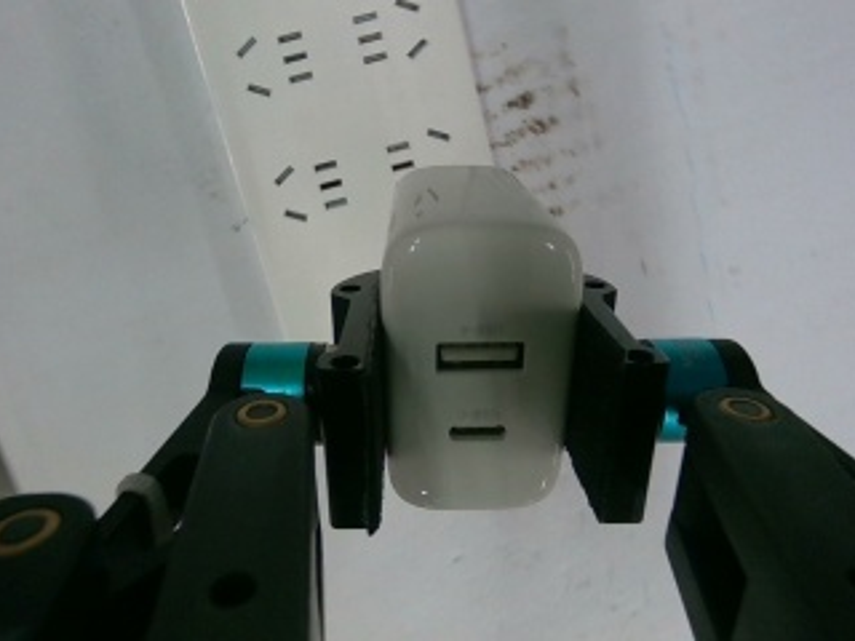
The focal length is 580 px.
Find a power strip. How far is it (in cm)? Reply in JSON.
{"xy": [337, 76], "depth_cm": 19.2}
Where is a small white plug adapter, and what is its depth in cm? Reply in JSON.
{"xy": [479, 276], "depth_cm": 8.9}
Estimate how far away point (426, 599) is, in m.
0.27
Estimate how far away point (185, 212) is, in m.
0.22
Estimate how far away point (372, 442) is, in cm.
8.7
